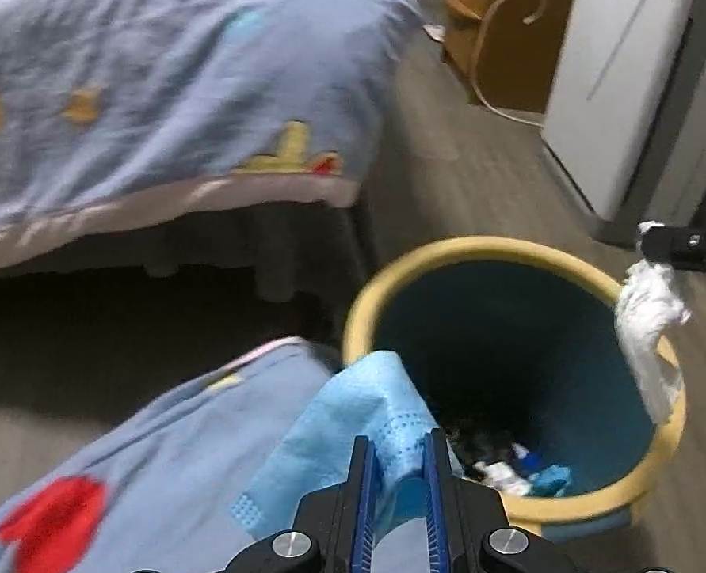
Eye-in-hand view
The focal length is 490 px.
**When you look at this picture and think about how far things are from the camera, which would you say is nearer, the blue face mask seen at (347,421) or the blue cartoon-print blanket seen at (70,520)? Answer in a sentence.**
Of the blue face mask seen at (347,421) and the blue cartoon-print blanket seen at (70,520), the shallower in depth is the blue face mask.

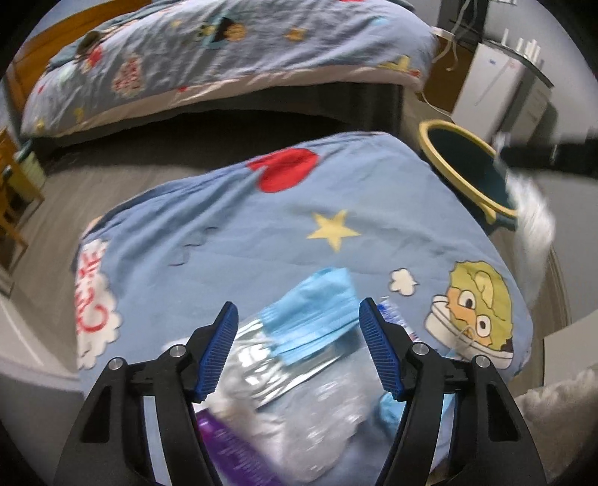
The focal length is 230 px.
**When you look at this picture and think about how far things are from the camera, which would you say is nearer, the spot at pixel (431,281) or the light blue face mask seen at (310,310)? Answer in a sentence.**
Of the spot at pixel (431,281) and the light blue face mask seen at (310,310), the shallower in depth is the light blue face mask seen at (310,310).

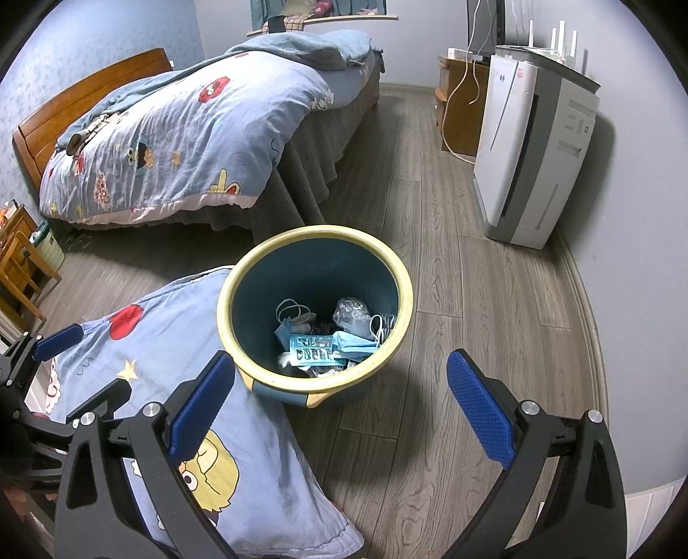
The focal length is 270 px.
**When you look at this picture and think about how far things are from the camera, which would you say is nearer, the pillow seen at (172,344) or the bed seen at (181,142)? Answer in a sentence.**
Of the pillow seen at (172,344) and the bed seen at (181,142), the shallower in depth is the pillow.

